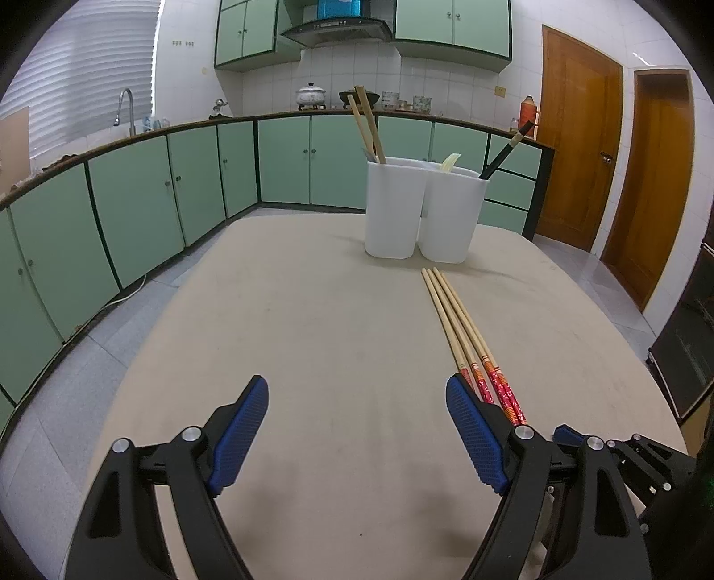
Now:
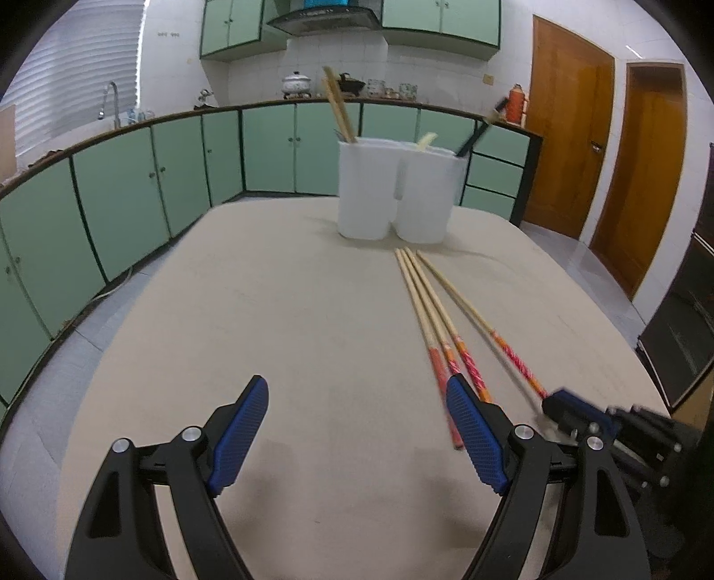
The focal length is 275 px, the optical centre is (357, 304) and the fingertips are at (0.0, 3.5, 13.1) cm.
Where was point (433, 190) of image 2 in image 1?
[458, 210]
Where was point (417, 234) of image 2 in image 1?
[441, 253]
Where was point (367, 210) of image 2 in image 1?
[395, 230]
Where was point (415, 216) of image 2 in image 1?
[439, 235]
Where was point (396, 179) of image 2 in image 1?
[423, 200]
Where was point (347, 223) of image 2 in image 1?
[374, 241]
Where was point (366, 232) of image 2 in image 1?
[393, 251]
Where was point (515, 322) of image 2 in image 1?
[535, 340]
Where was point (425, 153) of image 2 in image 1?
[451, 175]
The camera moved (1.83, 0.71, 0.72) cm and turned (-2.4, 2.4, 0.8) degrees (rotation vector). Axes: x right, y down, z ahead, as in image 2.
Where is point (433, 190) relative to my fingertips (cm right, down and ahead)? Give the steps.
Match in image 1: (458, 210)
Lens distortion: too large to triangulate
Depth ≈ 29.3 cm
Right of the camera ≈ 8.9 cm
Down from the camera ≈ -13.3 cm
Offset = (right, down, depth) - fingertips = (8.9, -13.3, 29.3) - (0.0, 3.5, 13.1) = (8.9, -16.8, 16.2) cm
If I closed now, would that point be between the fingertips? no
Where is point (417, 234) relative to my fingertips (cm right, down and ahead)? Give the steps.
Match in image 1: (441, 253)
Lens distortion: too large to triangulate
Depth ≈ 33.5 cm
Right of the camera ≈ 7.6 cm
Down from the camera ≈ -8.9 cm
Offset = (right, down, depth) - fingertips = (7.6, -8.9, 33.5) - (0.0, 3.5, 13.1) = (7.6, -12.4, 20.4) cm
If I closed now, would that point be between the fingertips? no
